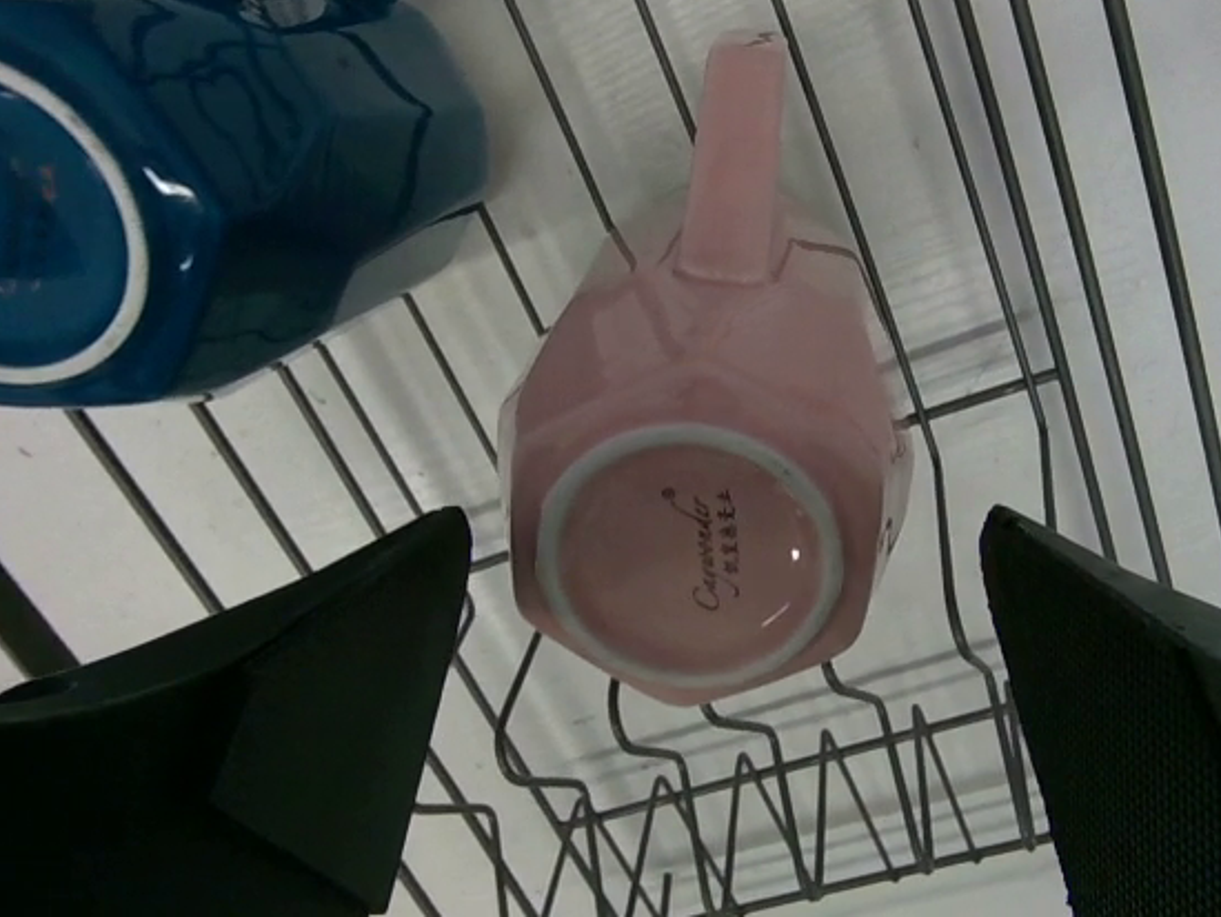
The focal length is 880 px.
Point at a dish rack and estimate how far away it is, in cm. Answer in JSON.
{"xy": [578, 795], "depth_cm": 33.2}
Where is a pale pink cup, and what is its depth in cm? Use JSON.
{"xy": [704, 456], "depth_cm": 13.0}
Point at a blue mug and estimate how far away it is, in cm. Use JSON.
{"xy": [243, 138], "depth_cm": 12.9}
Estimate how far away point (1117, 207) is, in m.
0.245
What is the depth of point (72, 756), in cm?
6.1
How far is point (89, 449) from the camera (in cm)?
28.4
